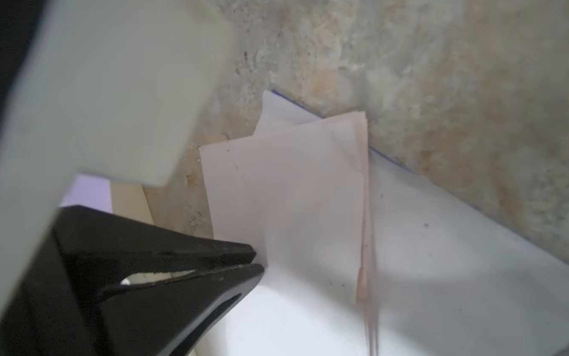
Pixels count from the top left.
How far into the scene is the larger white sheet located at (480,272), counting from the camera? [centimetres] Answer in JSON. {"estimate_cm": 8.8}
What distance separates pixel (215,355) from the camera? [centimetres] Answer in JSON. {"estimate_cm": 16.0}
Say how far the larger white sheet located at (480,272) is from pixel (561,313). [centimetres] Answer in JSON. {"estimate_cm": 2.0}
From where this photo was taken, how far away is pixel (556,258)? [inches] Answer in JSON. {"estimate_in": 3.1}
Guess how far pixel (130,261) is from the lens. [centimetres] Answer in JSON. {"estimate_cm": 8.7}
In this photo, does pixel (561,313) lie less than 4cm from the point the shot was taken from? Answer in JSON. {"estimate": false}
